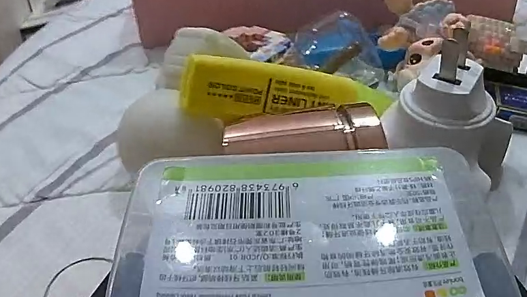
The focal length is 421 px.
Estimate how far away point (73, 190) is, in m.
0.16
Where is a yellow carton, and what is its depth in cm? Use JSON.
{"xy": [249, 94], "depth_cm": 15.1}
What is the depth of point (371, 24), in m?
0.28
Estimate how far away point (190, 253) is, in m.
0.09
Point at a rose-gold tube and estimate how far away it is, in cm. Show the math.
Position in the image: (311, 128)
Opposite edges: (223, 131), (382, 125)
Apparent size = sqrt((382 - 223)^2 + (131 - 125)^2) = 159 px
Actual size ≈ 5.2 cm
Distance from the camera = focal length * actual size / apparent size = 421 * 5.2 / 159 = 13.8 cm
